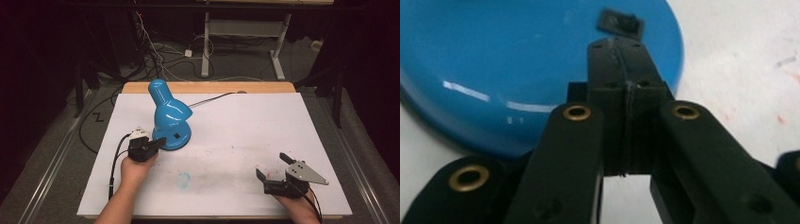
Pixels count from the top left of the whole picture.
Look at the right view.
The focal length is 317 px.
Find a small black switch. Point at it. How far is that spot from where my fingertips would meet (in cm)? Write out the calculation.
Where the fingertips would meet: pixel (610, 72), depth ≈ 10.8 cm
Small black switch: pixel (620, 22), depth ≈ 14.9 cm
Forward = object depth - fingertip depth = 14.9 - 10.8 = 4.1 cm
Right of the fingertips ≈ 0.6 cm
Down from the fingertips ≈ -2.5 cm
Distance = √(forward² + right² + down²) = √(4.1² + 0.6² + (-2.5)²) = 4.8 cm
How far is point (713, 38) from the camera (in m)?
0.202
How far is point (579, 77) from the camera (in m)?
0.126
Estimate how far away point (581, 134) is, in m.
0.069
